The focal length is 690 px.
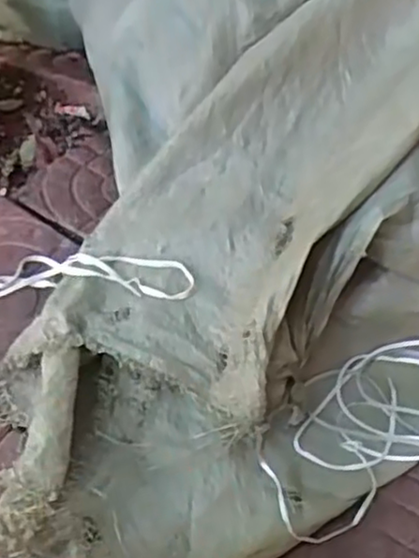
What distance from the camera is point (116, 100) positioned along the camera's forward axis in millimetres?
1006

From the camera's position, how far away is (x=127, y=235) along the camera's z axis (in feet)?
2.820

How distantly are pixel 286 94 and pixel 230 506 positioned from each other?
0.497 m

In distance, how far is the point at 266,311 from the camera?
2.398 feet

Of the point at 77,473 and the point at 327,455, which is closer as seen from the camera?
the point at 77,473

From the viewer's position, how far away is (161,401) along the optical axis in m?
0.802

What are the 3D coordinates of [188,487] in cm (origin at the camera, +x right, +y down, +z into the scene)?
(-2.3, 23.2, 74.0)

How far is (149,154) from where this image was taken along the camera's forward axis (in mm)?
937

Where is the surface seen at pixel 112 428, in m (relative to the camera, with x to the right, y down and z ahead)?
(-0.113, 0.174, 0.782)

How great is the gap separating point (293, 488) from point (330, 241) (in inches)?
10.77

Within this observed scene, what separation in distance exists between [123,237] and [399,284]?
0.339 meters

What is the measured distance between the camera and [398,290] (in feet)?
2.765

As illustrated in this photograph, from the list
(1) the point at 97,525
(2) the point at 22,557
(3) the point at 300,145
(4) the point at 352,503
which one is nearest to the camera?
(2) the point at 22,557

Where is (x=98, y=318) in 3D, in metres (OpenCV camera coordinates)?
(-0.128, 0.049, 0.811)

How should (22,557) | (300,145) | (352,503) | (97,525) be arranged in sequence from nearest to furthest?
(22,557) → (97,525) → (352,503) → (300,145)

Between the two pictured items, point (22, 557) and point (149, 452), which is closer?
point (22, 557)

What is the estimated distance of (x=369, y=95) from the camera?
86.3 centimetres

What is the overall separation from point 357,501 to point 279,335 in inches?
8.34

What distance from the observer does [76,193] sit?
1.044m

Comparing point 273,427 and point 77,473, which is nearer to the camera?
point 77,473

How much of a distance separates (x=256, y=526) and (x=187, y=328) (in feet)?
0.795

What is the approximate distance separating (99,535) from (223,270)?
341 mm

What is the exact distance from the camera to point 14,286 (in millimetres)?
916
